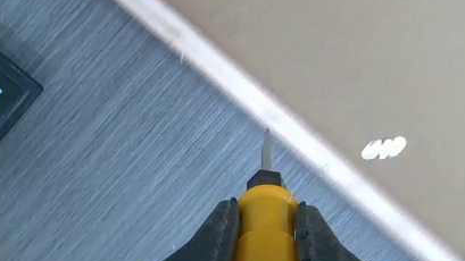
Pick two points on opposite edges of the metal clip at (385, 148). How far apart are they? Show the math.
Physical size ≈ 2.9 cm
Endpoints: (360, 152), (406, 145)
Size in the image = √((406 - 360)² + (152 - 145)²) = 47 px
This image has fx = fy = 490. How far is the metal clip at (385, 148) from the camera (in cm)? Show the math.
Depth = focal length × physical size / size in the image = 490 × 2.9 / 47 = 30.2 cm
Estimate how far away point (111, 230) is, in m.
0.304
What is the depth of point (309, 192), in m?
0.312
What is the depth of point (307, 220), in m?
0.122
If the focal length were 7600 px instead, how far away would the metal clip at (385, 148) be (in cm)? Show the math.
Depth = focal length × physical size / size in the image = 7600 × 2.9 / 47 = 468.9 cm
